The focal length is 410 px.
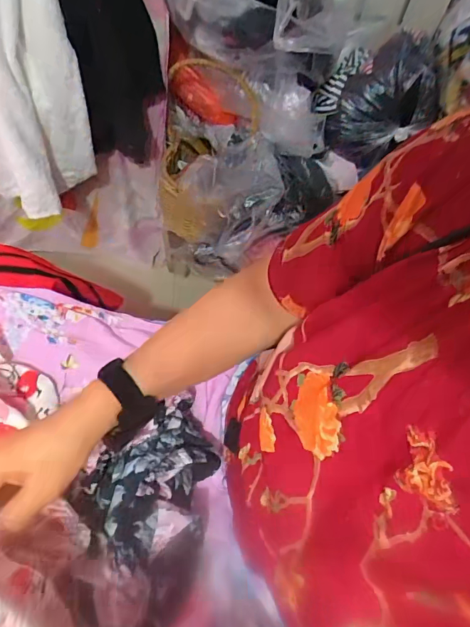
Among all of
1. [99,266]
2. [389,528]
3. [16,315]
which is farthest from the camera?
[99,266]

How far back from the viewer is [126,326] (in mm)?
608

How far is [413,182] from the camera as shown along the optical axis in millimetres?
247

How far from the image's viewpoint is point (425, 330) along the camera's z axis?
9.29 inches

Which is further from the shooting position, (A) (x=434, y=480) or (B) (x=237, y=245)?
(B) (x=237, y=245)

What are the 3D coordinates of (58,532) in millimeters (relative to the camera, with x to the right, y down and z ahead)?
(-164, 203, 379)

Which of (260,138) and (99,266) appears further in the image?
(99,266)

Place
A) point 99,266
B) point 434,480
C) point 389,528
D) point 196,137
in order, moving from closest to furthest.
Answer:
1. point 434,480
2. point 389,528
3. point 196,137
4. point 99,266

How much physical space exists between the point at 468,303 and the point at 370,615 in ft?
0.668

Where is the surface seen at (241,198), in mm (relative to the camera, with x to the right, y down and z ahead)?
(13, -215, 768)

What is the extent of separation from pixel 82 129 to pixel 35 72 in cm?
10.8

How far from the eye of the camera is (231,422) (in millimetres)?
482

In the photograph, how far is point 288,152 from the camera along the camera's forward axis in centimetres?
79.6

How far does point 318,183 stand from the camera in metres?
0.847

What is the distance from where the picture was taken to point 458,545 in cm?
21.4

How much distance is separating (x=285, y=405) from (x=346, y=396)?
0.067 m

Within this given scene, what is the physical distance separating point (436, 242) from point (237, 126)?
65.1 centimetres

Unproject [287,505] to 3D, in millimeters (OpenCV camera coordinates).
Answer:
(45, 163, 349)

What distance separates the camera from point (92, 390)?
14.32 inches

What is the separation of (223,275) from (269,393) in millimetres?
524

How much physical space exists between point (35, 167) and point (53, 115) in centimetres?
8.7

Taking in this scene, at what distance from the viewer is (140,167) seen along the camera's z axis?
0.836 metres
